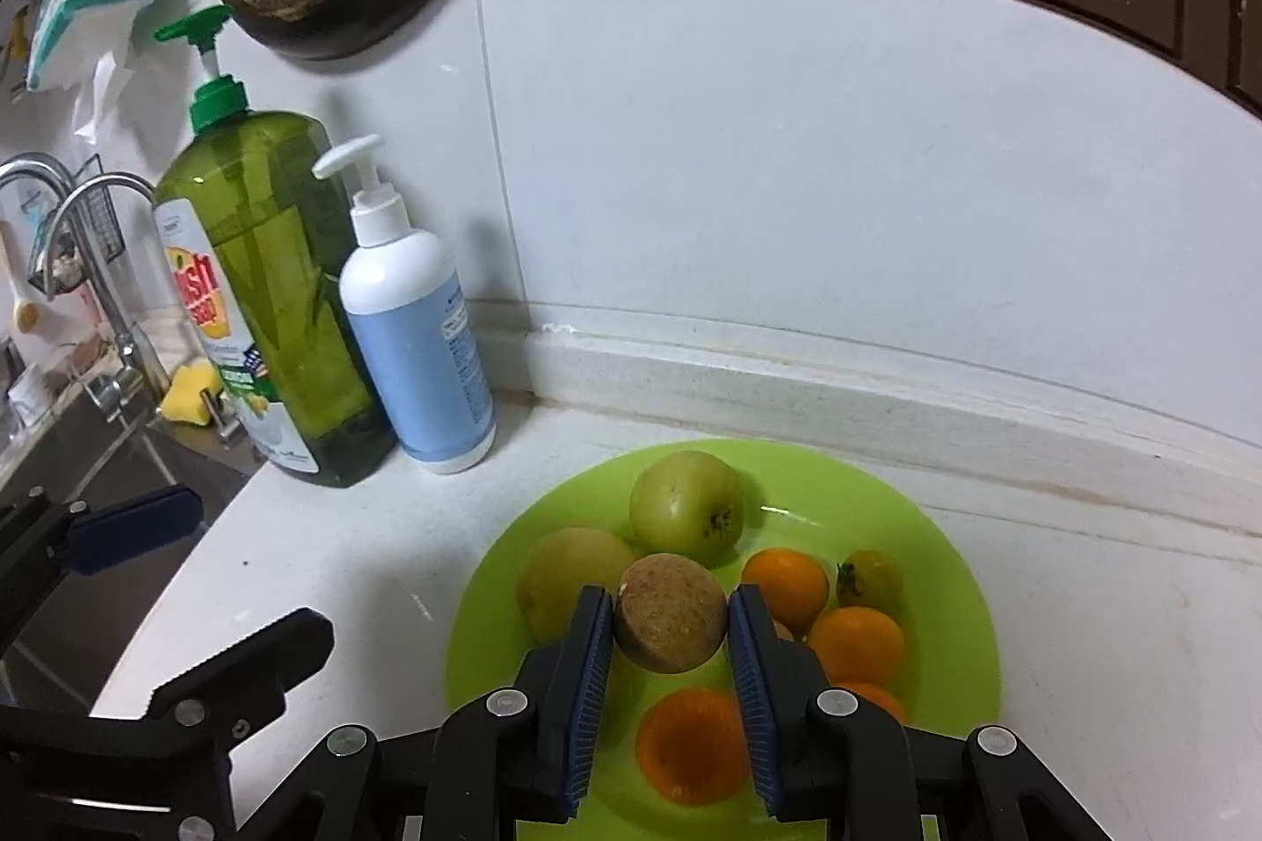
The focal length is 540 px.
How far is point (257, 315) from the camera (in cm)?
20.5
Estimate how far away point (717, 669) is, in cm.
20.3
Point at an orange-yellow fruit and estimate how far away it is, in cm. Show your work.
Location: (791, 581)
Edge pixels: (758, 552), (819, 612)
Size in the image = sqrt((819 - 758)^2 + (612 - 552)^2) = 86 px
Real size ≈ 3.4 cm
Depth = focal length * real size / size in the image = 540 * 3.4 / 86 = 21.3 cm
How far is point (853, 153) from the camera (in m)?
0.201
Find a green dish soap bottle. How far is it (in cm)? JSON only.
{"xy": [258, 236], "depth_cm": 18.7}
